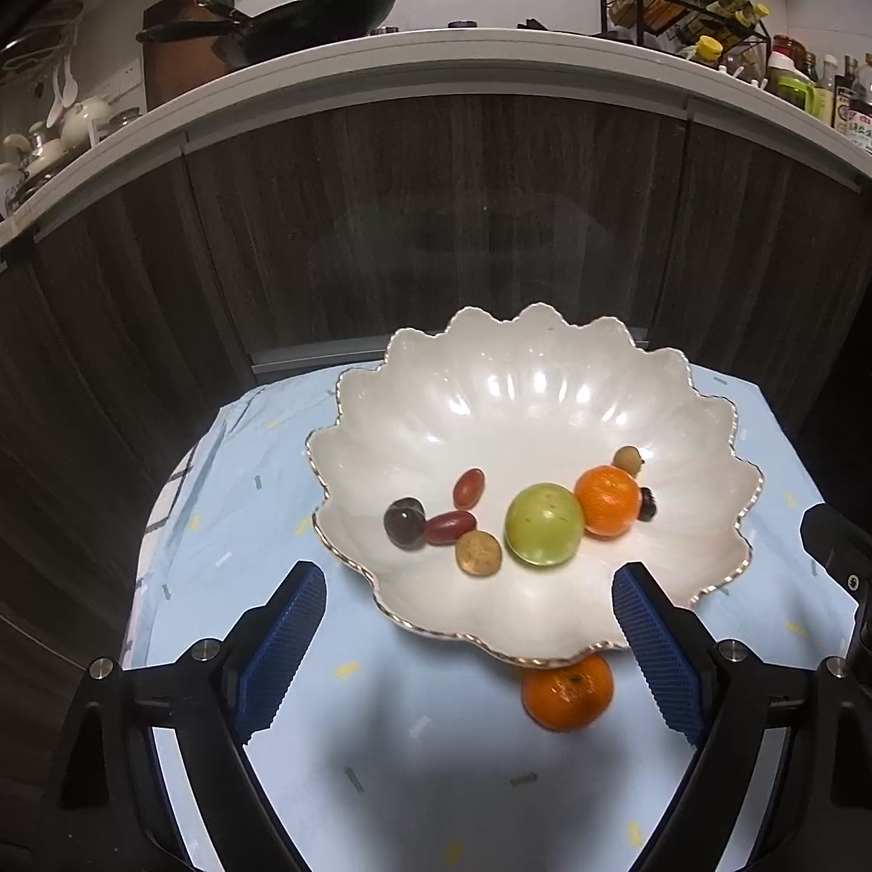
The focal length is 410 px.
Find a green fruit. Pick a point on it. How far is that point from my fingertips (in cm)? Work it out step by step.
Where the fingertips would meet: at (467, 564), depth ≈ 13.1 cm
Green fruit: at (542, 528), depth ≈ 22.7 cm
Forward = object depth - fingertip depth = 22.7 - 13.1 = 9.6 cm
Right of the fingertips ≈ 4.2 cm
Down from the fingertips ≈ 0.5 cm
Total distance = √(forward² + right² + down²) = √(9.6² + 4.2² + 0.5²) = 10.5 cm
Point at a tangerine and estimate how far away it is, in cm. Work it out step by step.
Position in the image: (609, 495)
Edges: (598, 466), (621, 533)
Span in pixels = √((621 - 598)² + (533 - 466)²) = 71 px
Actual span ≈ 4.5 cm
Distance = focal length × actual span / span in pixels = 410 × 4.5 / 71 = 26.0 cm
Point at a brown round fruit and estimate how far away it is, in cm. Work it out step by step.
Position in the image: (479, 555)
Edges: (455, 553), (502, 553)
Span in pixels = 502 - 455 = 47 px
Actual span ≈ 2.7 cm
Distance = focal length × actual span / span in pixels = 410 × 2.7 / 47 = 23.6 cm
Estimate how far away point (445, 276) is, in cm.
47.4
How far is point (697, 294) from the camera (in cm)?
49.2
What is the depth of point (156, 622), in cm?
21.1
